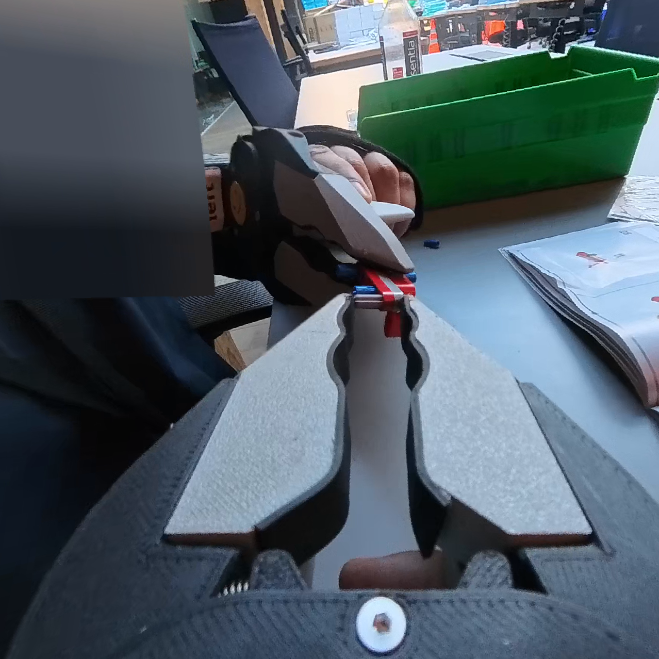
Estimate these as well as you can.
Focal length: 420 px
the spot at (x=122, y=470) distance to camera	25.2 cm
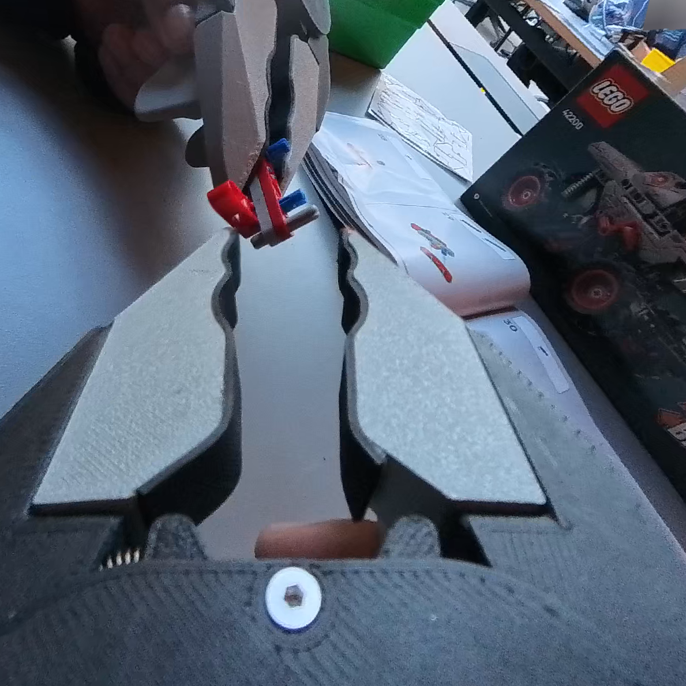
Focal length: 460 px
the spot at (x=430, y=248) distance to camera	28.1 cm
